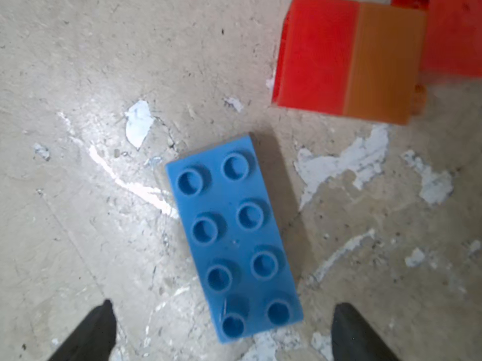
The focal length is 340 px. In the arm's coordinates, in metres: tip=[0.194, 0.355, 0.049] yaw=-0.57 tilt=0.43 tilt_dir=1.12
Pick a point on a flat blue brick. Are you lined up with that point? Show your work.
Flat blue brick: at (233, 239)
Spot straight below the gripper: (225, 289)
Gap right in the image: about 0.002 m
Gap up in the image: about 0.015 m
Image right, in the arm's axes = (cos(yaw), sin(yaw)) = (cos(-0.57), sin(-0.57)) = (0.842, -0.540)
Image up, in the arm's axes = (-sin(yaw), cos(yaw)) = (0.540, 0.842)
Move = gap right * image right + gap up * image up = 0.002 * (0.842, -0.540) + 0.015 * (0.540, 0.842) = (0.010, 0.012) m
Target = tip + move = (0.194, 0.355) + (0.010, 0.012) = (0.204, 0.367) m
Distance to move = sqrt(0.010^2 + 0.012^2) = 0.016 m
Lined up (within 0.02 m)? 0.016 < 0.02, so yes
